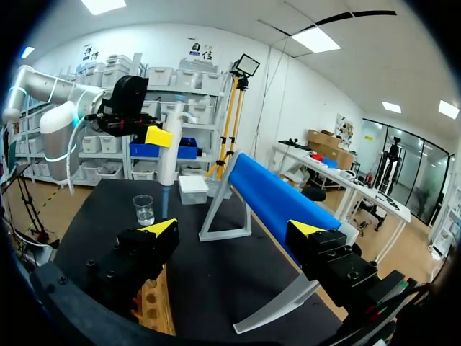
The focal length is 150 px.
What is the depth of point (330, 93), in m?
2.920
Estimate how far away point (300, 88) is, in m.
2.612
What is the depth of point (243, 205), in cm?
62.5
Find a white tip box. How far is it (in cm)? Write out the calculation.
Pixel: (193, 189)
Opposite edges: (179, 190), (208, 188)
Size in the image = sqrt((208 - 179)**2 + (190 - 188)**2) = 29 px
Physical size ~ 11.2 cm
Depth = focal length * physical size / size in the image = 150 * 11.2 / 29 = 57.9 cm
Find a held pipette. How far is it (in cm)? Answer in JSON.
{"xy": [166, 154], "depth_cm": 21.9}
